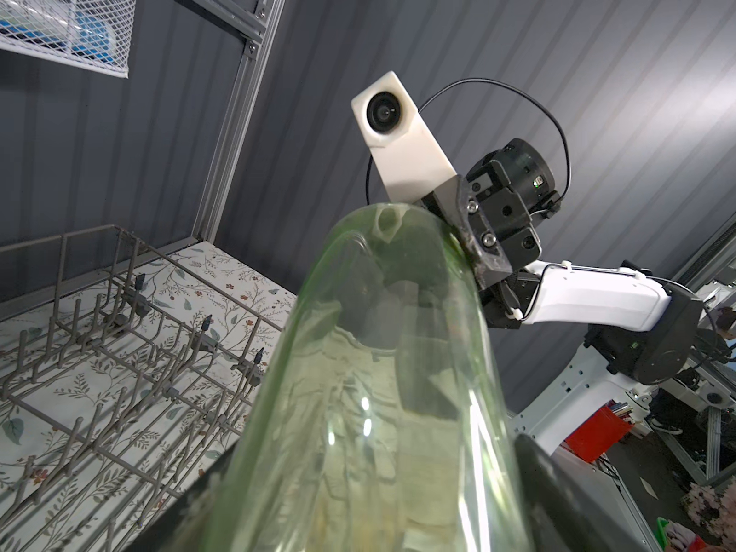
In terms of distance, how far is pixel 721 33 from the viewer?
1.658ft

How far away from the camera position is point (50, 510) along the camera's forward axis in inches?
12.37

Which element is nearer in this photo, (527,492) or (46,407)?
(527,492)

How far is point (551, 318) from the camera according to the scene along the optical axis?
0.307m

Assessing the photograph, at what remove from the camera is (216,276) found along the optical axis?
0.700 metres

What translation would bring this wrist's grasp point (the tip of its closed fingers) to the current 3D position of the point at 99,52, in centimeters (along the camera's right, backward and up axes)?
(-24.5, -19.4, 23.8)

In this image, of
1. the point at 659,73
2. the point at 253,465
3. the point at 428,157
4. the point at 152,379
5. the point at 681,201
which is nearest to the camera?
the point at 253,465

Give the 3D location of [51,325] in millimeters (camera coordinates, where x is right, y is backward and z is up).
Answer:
(-388, -399, -57)

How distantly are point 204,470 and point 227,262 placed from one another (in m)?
0.455

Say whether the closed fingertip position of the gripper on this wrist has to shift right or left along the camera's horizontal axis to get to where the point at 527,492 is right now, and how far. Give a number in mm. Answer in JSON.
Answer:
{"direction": "right", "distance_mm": 35}

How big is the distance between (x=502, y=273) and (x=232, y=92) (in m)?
0.711

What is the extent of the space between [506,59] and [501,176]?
53.5 cm

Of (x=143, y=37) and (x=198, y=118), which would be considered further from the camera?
(x=198, y=118)

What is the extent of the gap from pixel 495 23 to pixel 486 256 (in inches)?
24.06

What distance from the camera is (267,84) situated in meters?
0.678

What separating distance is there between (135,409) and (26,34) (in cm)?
37.2

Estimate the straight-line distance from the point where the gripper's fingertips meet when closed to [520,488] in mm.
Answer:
39

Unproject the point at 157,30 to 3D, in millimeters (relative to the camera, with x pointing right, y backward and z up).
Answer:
(-301, -459, 331)

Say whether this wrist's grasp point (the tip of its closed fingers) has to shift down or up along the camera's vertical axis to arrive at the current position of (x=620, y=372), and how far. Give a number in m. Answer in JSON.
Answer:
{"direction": "down", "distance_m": 0.063}

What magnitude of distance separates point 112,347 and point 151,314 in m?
0.084

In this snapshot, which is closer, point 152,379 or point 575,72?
point 152,379

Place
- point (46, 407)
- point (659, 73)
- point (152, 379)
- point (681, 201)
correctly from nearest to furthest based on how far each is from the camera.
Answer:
point (46, 407) → point (152, 379) → point (659, 73) → point (681, 201)

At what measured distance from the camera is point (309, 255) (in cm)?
79.5

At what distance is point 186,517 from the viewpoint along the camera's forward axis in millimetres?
67

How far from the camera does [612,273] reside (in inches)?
13.32

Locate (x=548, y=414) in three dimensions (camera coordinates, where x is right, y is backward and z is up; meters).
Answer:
(0.258, -0.430, -0.186)

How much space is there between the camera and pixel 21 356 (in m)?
0.382
